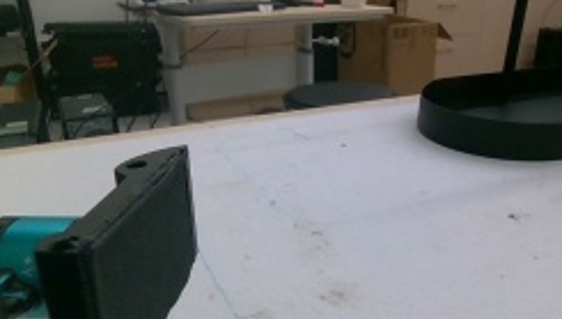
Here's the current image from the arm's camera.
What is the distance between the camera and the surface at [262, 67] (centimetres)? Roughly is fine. 231
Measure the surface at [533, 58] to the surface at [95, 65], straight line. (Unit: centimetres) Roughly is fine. 243
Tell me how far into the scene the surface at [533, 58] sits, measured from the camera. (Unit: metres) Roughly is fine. 2.87
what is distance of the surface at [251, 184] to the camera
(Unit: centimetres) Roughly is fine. 35
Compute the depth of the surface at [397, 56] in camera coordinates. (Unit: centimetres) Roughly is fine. 205
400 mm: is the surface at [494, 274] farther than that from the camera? Nope.
